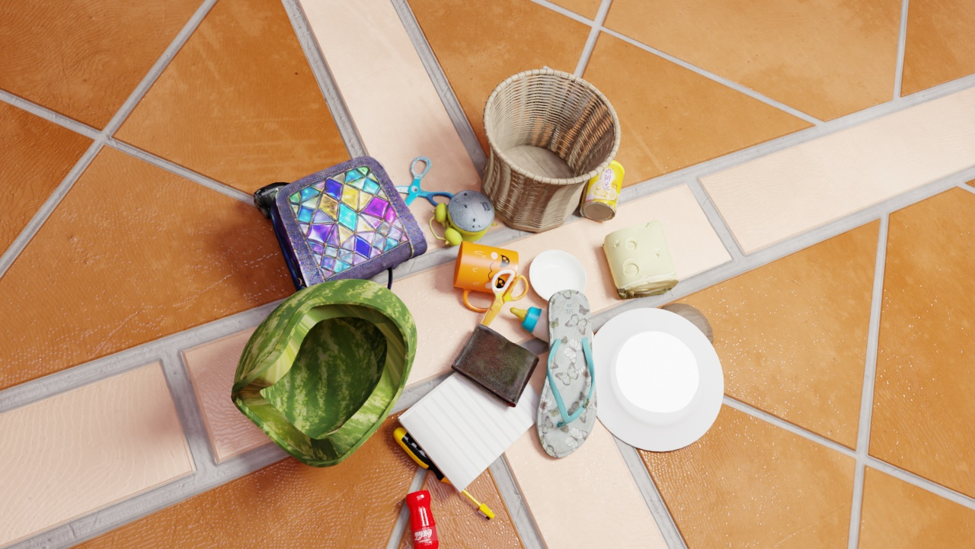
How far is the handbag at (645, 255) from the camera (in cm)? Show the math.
Edge pixels: (629, 226), (651, 295)
Actual span: about 12.8 cm
Apparent span = sqrt((651 - 629)^2 + (295 - 226)^2) = 72 px
Focal length: about 700 px
Depth = focal length * actual span / apparent span = 700 * 12.8 / 72 = 124.4 cm
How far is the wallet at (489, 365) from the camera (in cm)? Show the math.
Edge pixels: (465, 344), (528, 382)
Actual span: about 11.8 cm
Apparent span = sqrt((528 - 465)^2 + (382 - 344)^2) = 74 px
Depth = focal length * actual span / apparent span = 700 * 11.8 / 74 = 111.6 cm
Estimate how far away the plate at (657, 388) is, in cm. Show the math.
Edge pixels: (657, 307), (657, 452)
Actual span: about 24.2 cm
Apparent span = 452 - 307 = 145 px
Depth = focal length * actual span / apparent span = 700 * 24.2 / 145 = 116.8 cm
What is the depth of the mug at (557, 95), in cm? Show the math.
Edge pixels: (522, 99), (600, 99)
Actual span: about 15.4 cm
Apparent span = 600 - 522 = 78 px
Depth = focal length * actual span / apparent span = 700 * 15.4 / 78 = 138.2 cm
